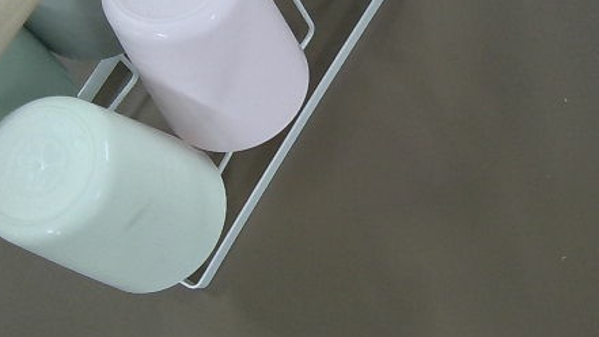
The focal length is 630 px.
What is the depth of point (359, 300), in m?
0.37
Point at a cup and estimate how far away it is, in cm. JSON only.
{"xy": [98, 192], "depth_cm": 22.6}
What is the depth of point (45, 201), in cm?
22.3
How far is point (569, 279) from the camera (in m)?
0.37
